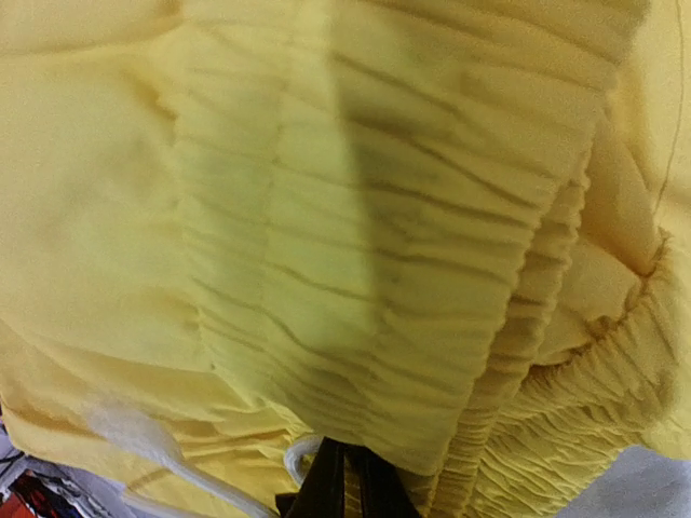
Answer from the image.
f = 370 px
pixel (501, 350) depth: 7.2 cm.
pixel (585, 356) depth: 7.2 cm.
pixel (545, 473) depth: 8.8 cm.
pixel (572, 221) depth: 6.0 cm.
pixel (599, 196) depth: 6.4 cm.
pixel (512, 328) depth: 7.1 cm.
